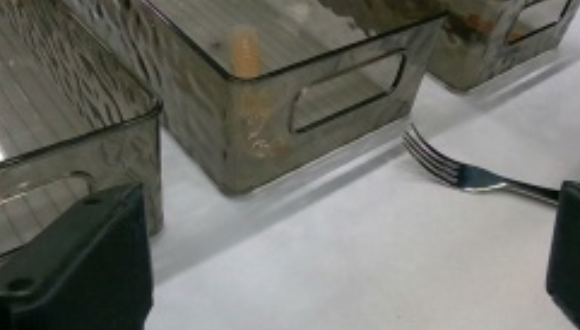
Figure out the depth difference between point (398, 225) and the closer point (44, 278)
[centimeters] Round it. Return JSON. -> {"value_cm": 21}
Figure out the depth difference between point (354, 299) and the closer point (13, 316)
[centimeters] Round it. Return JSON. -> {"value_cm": 18}
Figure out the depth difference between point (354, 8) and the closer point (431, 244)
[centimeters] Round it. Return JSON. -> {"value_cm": 9}
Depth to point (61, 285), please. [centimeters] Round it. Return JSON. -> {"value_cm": 7}
